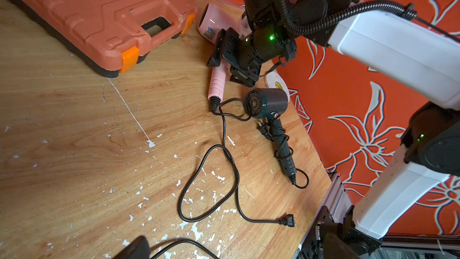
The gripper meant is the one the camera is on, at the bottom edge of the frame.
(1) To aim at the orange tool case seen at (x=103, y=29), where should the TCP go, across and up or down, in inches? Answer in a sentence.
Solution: Pointing the fingers straight at the orange tool case calls for a shift of 7 in left and 5 in up.
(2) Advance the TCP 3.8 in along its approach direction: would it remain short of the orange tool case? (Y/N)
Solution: Y
